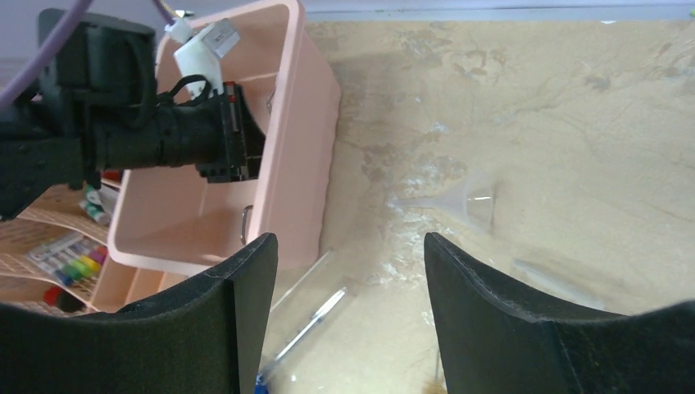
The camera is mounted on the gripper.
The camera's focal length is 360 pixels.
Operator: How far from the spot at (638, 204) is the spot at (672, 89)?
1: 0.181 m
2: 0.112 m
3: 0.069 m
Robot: 2
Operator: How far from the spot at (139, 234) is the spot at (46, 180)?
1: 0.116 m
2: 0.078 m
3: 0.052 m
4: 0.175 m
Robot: 4
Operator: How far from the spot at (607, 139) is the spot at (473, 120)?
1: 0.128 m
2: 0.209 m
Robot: 1
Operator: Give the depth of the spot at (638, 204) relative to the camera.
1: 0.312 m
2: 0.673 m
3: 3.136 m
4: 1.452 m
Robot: 1
